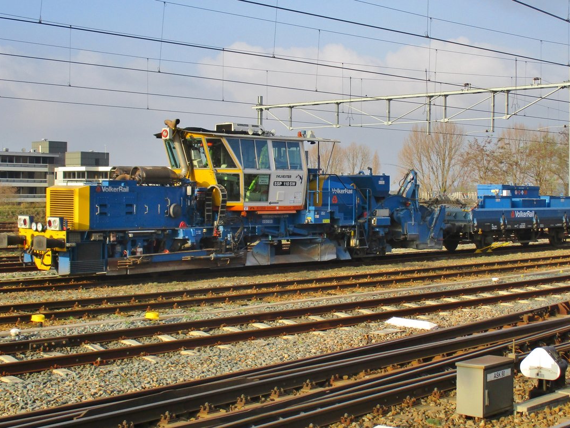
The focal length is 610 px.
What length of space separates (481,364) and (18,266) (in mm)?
14208

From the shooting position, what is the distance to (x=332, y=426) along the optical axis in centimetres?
570

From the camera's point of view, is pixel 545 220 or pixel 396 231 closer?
pixel 396 231

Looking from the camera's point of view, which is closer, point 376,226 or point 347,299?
point 347,299

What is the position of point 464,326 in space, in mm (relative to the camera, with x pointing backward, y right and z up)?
(-9260, 2709, -1699)

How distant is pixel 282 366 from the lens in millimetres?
7223

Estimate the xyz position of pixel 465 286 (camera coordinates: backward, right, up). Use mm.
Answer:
(-14613, 4287, -1726)

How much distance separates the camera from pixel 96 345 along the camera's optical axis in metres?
8.46

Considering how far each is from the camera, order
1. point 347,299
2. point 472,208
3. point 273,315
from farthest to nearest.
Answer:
point 472,208
point 347,299
point 273,315

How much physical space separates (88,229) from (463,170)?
4616 cm

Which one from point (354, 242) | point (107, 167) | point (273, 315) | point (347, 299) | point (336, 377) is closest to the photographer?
point (336, 377)

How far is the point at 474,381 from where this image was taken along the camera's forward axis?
5.96 metres

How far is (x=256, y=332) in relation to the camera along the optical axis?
9.09m

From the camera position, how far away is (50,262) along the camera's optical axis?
44.4 feet

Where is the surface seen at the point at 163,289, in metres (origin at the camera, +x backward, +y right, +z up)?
(-13.44, -2.67, -1.65)

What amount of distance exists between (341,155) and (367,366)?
50.4 m

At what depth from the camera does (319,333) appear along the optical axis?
9.47m

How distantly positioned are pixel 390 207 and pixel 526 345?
11.1 metres

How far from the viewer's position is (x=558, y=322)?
959 centimetres

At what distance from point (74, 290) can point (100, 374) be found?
639 centimetres

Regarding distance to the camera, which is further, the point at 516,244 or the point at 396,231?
the point at 516,244

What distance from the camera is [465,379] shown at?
6.06 meters

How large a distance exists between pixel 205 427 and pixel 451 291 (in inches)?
345
